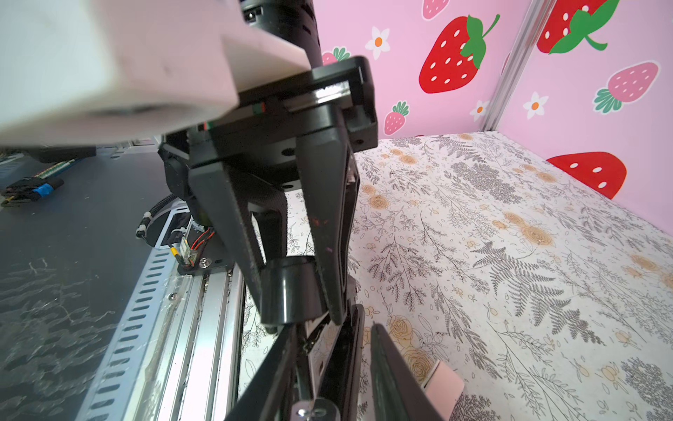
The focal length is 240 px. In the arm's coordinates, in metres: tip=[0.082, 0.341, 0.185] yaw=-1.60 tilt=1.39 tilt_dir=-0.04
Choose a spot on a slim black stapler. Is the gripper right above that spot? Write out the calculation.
Slim black stapler: pixel (287, 291)
Spot straight below the gripper: (327, 361)
Offset right in the image ≈ -0.017 m
Offset up in the image ≈ 0.012 m
Image right, in the arm's axes = (cos(yaw), sin(yaw)) = (cos(-1.60), sin(-1.60)) = (-0.029, -1.000)
Image up, in the arm's axes = (-sin(yaw), cos(yaw)) = (1.000, -0.029)
Move = offset right · image right + offset up · image up = -0.017 · (-0.029, -1.000) + 0.012 · (1.000, -0.029) = (0.012, 0.017) m
Target = tip + move = (0.082, 0.341) + (0.012, 0.017) = (0.094, 0.358) m
Length of the move = √(0.012² + 0.017²) = 0.021 m
Lined up (within 0.02 m)? 0.021 ≥ 0.02, so no
